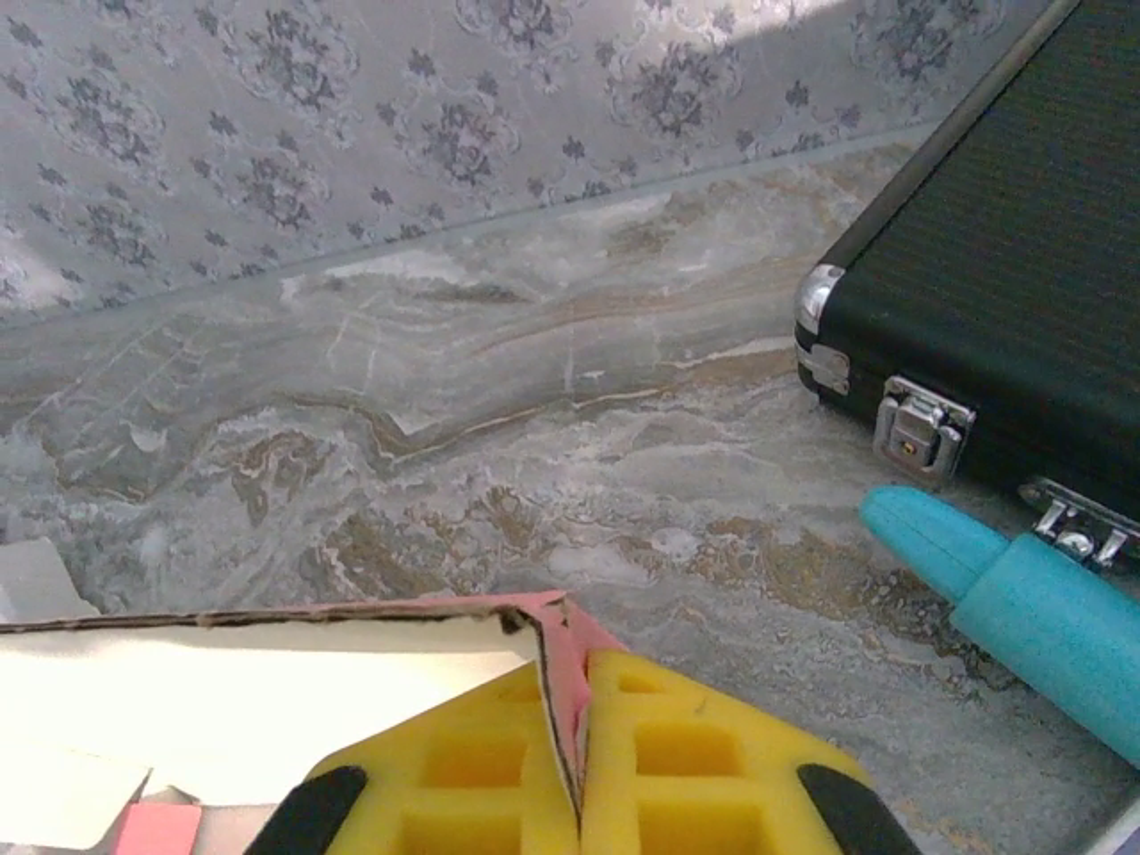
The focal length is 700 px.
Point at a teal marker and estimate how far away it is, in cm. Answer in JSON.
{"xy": [1016, 606], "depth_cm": 17.2}
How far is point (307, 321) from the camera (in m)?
0.38
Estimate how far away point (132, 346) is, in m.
0.42
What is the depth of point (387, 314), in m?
0.37
